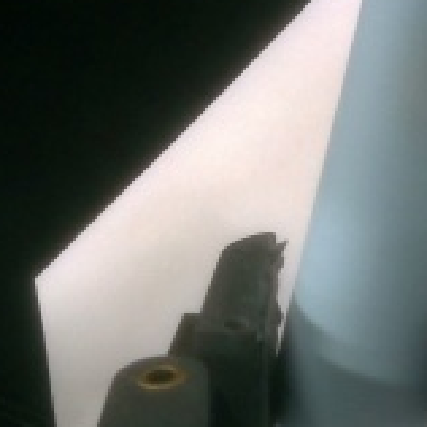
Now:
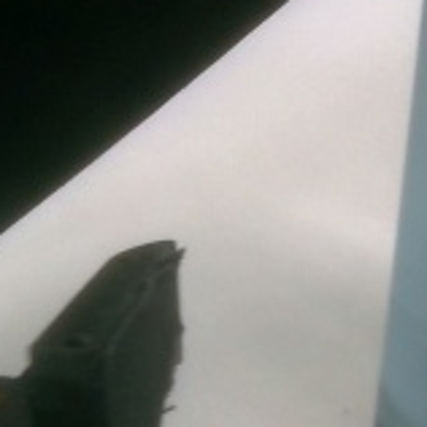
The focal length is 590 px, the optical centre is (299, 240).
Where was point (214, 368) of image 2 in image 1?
hidden
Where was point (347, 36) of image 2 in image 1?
out of view
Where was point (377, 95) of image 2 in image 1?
out of view
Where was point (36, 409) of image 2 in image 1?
on the gripper
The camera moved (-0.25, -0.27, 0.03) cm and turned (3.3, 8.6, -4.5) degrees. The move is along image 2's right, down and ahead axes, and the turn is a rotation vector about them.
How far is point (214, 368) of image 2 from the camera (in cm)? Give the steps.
In image 1: hidden, so can't triangulate
Depth ≈ 21.5 cm
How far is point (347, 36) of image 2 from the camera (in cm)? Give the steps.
In image 1: out of view, so can't triangulate
Depth ≈ 36.8 cm
